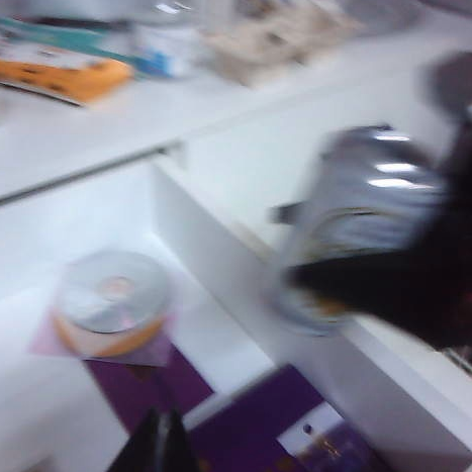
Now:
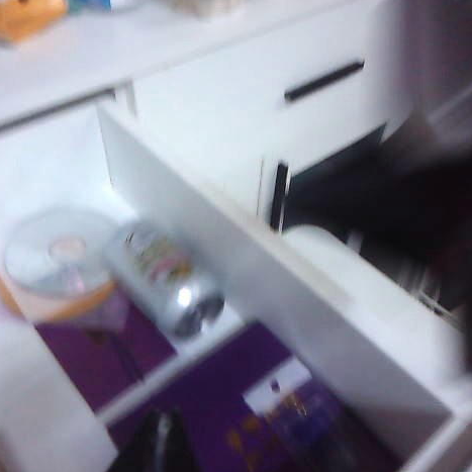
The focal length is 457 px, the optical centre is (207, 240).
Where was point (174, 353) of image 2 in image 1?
[212, 392]
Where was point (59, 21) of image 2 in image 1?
[125, 86]
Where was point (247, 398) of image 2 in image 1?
[280, 440]
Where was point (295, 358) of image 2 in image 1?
[328, 404]
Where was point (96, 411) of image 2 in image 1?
hidden
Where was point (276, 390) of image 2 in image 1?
[309, 433]
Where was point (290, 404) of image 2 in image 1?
[322, 446]
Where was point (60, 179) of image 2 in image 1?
[113, 225]
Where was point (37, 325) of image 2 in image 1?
[87, 360]
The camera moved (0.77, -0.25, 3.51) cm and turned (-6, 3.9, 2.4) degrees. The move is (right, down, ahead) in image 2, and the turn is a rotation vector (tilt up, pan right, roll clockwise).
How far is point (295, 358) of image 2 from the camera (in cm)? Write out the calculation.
In image 1: (328, 404)
Lens distortion: small
Corrected for the turn = (328, 404) rotated by (6, -3.9, -2.4) degrees = (298, 345)
Parallax in y = 345 - 358 = -13 px
Pixels from centre = 345 - 240 = 105 px
Depth = (focal length × move down - pixels from centre × move ahead) / parallax = (457 × (-0.25) - 105 × 3.51) / (-13) = (-114.25 - 368.55) / (-13) = -482.8 / (-13) = 37.1 cm
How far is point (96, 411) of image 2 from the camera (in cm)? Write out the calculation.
In image 1: hidden, so can't triangulate
Depth by eye ≈ 35.9 cm
